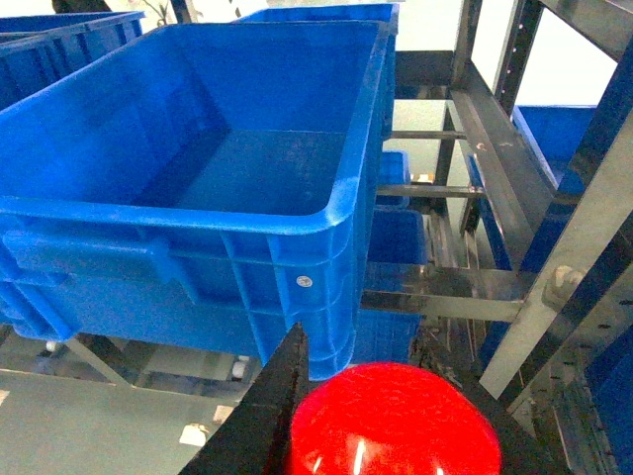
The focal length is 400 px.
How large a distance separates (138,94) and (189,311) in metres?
0.363

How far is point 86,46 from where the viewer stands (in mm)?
826

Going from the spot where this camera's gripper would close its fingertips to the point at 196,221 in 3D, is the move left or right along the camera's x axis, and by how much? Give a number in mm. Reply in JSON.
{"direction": "left", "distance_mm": 77}

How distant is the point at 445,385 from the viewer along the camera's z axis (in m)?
0.068

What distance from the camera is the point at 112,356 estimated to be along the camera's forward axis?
29.54 inches

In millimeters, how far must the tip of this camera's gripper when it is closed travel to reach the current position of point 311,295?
155

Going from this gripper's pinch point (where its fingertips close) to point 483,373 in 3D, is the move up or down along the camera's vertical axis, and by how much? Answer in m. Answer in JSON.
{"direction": "down", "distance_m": 0.144}

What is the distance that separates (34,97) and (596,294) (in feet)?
1.970

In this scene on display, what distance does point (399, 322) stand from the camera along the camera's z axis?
0.724 m

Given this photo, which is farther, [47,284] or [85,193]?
[85,193]

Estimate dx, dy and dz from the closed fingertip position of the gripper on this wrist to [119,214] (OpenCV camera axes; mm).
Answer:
(-124, -42, 122)

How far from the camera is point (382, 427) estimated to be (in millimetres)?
60

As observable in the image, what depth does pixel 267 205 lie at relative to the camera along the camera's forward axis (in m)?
0.514

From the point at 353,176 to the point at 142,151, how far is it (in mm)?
400

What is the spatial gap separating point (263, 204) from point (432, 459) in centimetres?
46.9

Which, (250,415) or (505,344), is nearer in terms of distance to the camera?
(250,415)

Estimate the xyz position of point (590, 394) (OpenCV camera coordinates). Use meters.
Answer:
(0.444, 0.243, 0.650)

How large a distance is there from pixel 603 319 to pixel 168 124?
0.625 metres

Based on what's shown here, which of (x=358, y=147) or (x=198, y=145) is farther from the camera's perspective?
(x=198, y=145)

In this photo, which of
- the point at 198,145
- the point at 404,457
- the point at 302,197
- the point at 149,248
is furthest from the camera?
the point at 198,145

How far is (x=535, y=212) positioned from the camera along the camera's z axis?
0.481m

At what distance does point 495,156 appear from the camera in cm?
65.2

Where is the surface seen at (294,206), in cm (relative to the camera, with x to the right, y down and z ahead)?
(-3.6, -5.2, 50.8)

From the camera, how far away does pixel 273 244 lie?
21.7 cm

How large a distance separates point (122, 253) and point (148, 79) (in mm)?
398

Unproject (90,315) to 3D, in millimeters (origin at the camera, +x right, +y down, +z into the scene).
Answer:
(-188, 55, 321)

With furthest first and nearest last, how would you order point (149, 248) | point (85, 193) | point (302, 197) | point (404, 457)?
point (302, 197) > point (85, 193) > point (149, 248) > point (404, 457)
